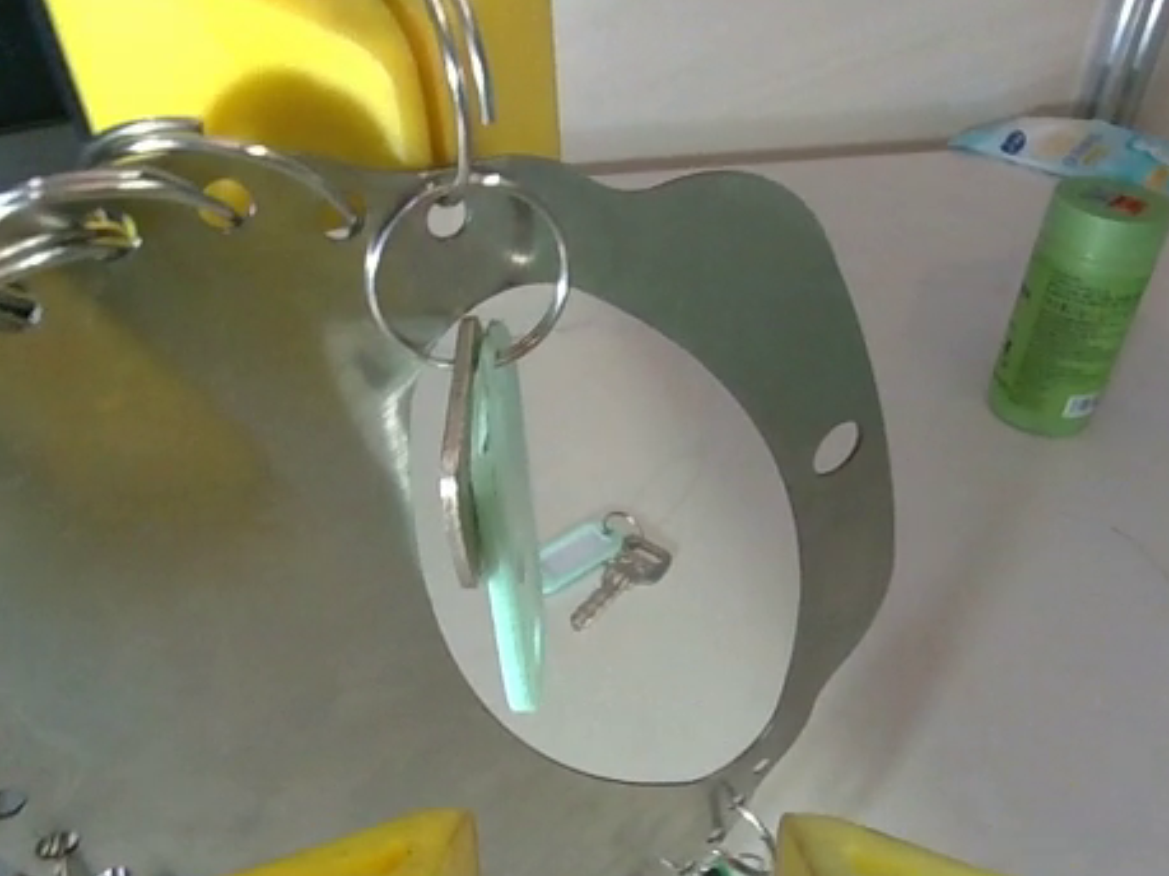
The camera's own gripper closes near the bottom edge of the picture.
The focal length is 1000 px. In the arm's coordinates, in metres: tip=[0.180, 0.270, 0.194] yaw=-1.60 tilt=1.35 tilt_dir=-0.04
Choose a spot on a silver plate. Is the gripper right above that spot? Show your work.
Silver plate: at (159, 398)
Spot straight below the gripper: below the image
Offset right in the image ≈ -0.044 m
Offset up in the image ≈ 0.023 m
Image right, in the arm's axes = (cos(yaw), sin(yaw)) = (cos(-1.60), sin(-1.60)) = (-0.029, -1.000)
Image up, in the arm's axes = (-sin(yaw), cos(yaw)) = (1.000, -0.029)
Move = offset right × image right + offset up × image up = -0.044 × (-0.029, -1.000) + 0.023 × (1.000, -0.029) = (0.024, 0.043) m
Target = tip + move = (0.180, 0.270) + (0.024, 0.043) = (0.204, 0.313) m
Length of the move = √(0.024² + 0.043²) = 0.049 m
Lined up (within 0.02 m)? 0.049 ≥ 0.02, so no
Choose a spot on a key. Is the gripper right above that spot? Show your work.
Key: at (640, 564)
Spot straight below the gripper: below the image
Offset right in the image ≈ 0.013 m
Offset up in the image ≈ 0.234 m
Image right, in the arm's axes = (cos(yaw), sin(yaw)) = (cos(-1.60), sin(-1.60)) = (-0.029, -1.000)
Image up, in the arm's axes = (-sin(yaw), cos(yaw)) = (1.000, -0.029)
Move = offset right × image right + offset up × image up = 0.013 × (-0.029, -1.000) + 0.234 × (1.000, -0.029) = (0.234, -0.020) m
Target = tip + move = (0.180, 0.270) + (0.234, -0.020) = (0.414, 0.250) m
Length of the move = √(0.234² + (-0.020)²) = 0.235 m
Lined up (within 0.02 m)? 0.235 ≥ 0.02, so no
